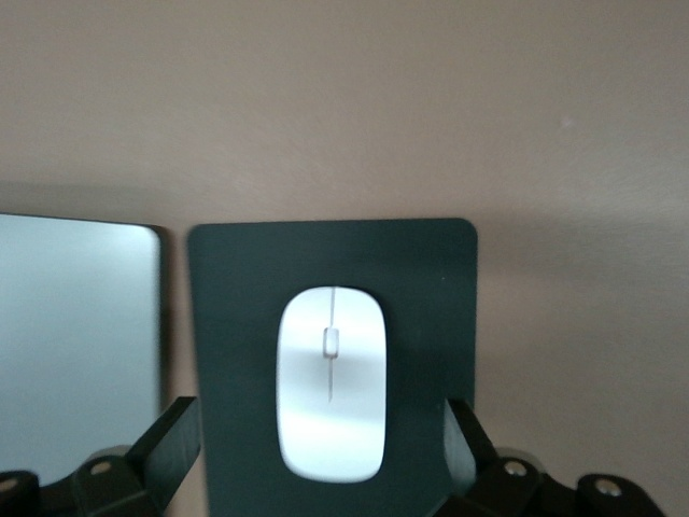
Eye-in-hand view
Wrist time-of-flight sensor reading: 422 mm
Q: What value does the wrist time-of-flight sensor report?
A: 422 mm
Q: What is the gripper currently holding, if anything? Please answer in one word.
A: Nothing
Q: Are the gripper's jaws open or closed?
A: The gripper's jaws are open.
Q: What side-to-side motion aligns the claw with the mouse @ <331, 382>?
A: Right 0.001 meters
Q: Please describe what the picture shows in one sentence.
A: A white computer mouse rests on a dark mat on a beige surface, with part of a flat silver object to the left and two black gripper fingers at the bottom edge.
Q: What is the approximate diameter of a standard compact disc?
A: About 12 centimetres
